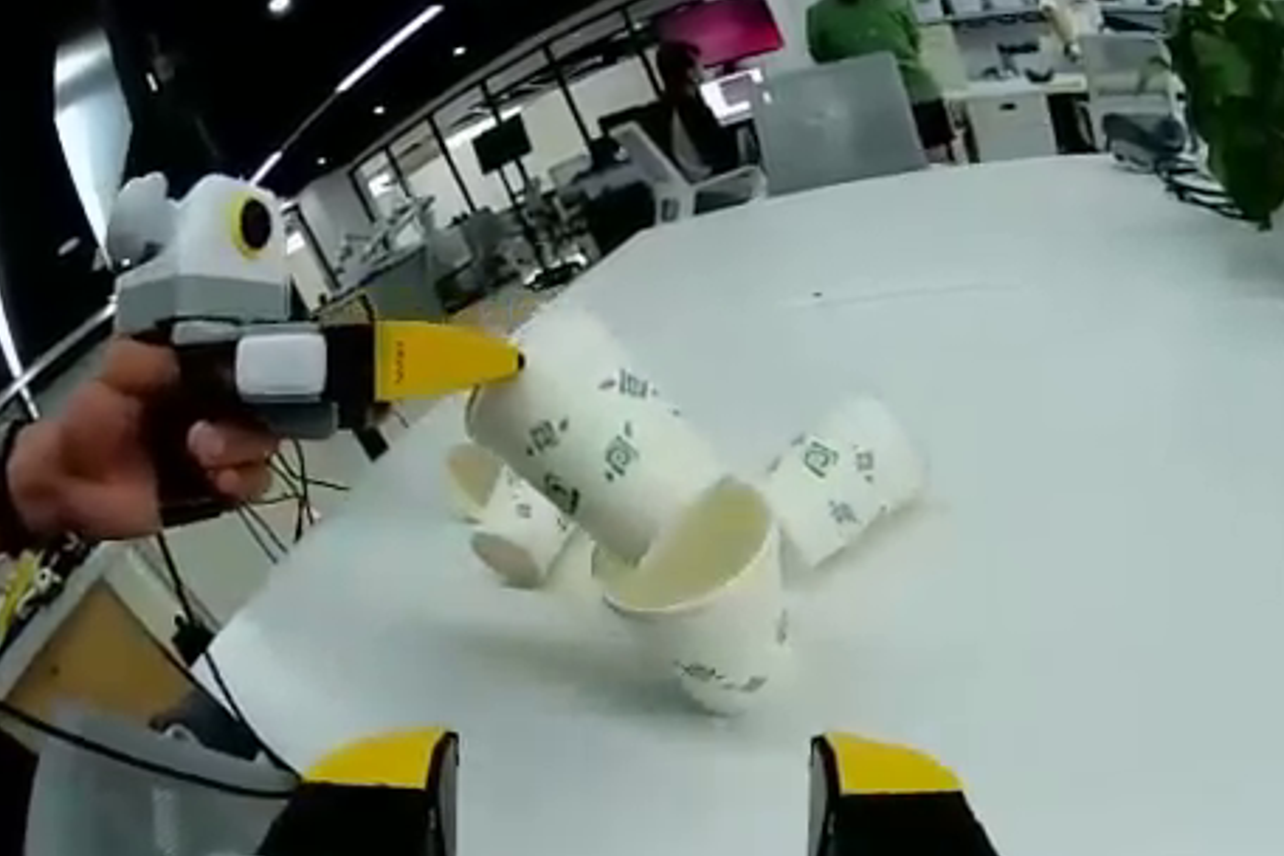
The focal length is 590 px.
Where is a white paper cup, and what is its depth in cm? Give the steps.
Position in the image: (522, 533)
Edges: (483, 512), (557, 554)
Size in pixels = √((557 - 483)² + (554 - 512)²) = 85 px
Physical size ≈ 5.4 cm
Depth = focal length · physical size / size in pixels = 590 · 5.4 / 85 = 37.5 cm
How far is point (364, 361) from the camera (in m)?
0.18
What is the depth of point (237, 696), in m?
0.39
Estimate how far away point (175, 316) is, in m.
0.18
